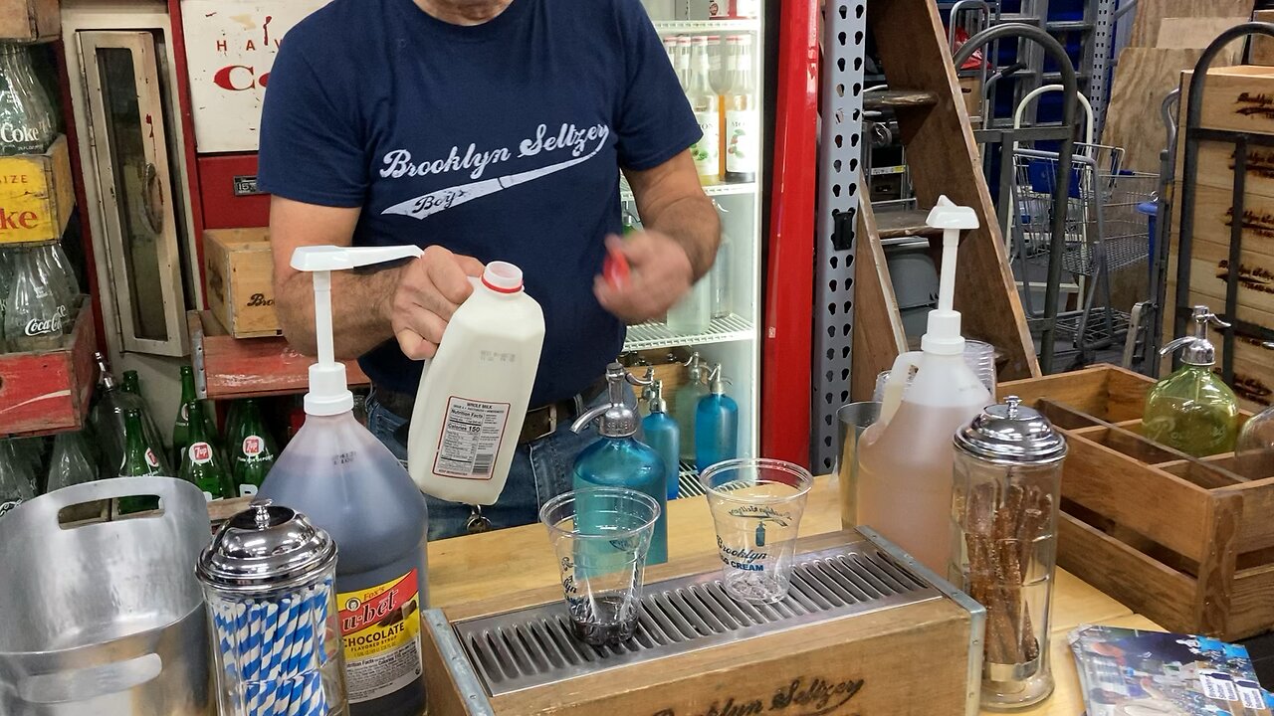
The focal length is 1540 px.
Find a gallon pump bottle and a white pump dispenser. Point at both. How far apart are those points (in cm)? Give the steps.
Gallon pump bottle: at (924, 423), depth ≈ 156.3 cm
White pump dispenser: at (358, 506), depth ≈ 136.3 cm
Difference across the image ≈ 54.2 cm
Depth difference = 156.3 - 136.3 = 20.0 cm
Total distance = √(difference across the image² + depth difference²) = √(54.2² + 20.0²) = 57.8 cm
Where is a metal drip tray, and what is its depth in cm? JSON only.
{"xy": [687, 620], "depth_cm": 140.6}
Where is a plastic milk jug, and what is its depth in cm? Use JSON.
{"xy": [478, 391], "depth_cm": 148.0}
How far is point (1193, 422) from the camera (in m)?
1.819
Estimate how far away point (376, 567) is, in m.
1.372
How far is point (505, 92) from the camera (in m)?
1.882
